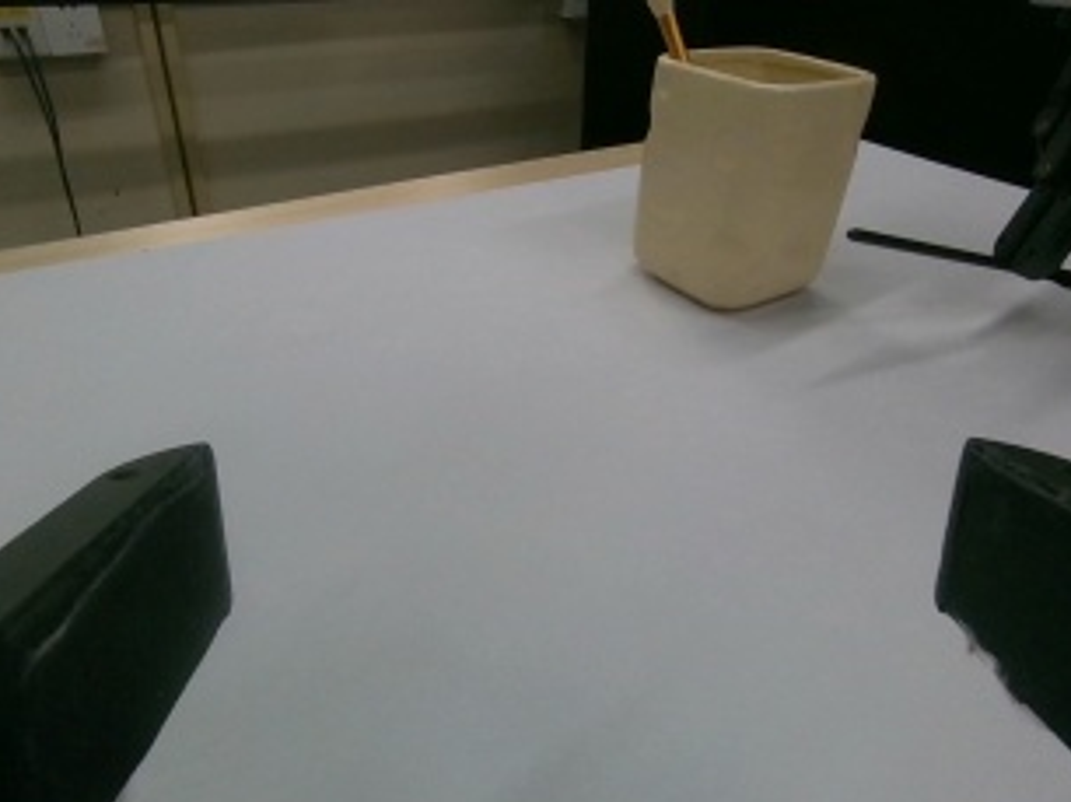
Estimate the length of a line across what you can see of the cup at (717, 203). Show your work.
True size ≈ 13.8 cm
Opposite edges: (692, 295), (761, 49)
Apparent size = √((761 − 692)² + (295 − 49)²) = 255 px
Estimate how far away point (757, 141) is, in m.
0.333
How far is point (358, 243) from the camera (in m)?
0.439
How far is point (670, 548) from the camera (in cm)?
24.8
